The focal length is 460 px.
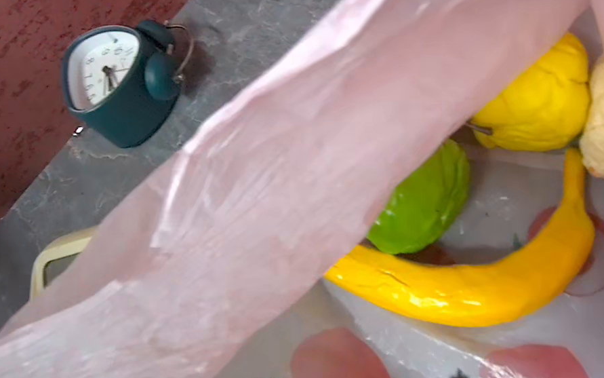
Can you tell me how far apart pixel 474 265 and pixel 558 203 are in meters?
0.065

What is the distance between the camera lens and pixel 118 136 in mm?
400

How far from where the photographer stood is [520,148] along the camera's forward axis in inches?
9.82

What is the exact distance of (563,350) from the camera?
0.233 metres

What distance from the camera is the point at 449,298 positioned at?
239 mm

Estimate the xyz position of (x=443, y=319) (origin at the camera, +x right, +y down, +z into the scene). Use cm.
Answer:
(7.5, 6.3, 24.1)

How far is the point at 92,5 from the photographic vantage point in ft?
1.510

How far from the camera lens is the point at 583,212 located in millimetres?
234

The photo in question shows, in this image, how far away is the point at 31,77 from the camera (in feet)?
1.514

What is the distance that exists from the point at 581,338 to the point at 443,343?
0.235 feet

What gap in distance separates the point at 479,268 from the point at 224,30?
301 mm

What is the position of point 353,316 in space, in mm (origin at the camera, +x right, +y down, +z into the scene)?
(33, 72, 287)

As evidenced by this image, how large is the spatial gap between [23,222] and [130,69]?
0.598 feet

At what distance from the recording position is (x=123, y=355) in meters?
0.121

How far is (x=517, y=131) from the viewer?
0.771ft

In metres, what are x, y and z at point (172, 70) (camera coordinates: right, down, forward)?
(-0.102, -0.091, 0.376)

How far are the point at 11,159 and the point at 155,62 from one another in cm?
22.7

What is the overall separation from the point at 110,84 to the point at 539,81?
12.84 inches
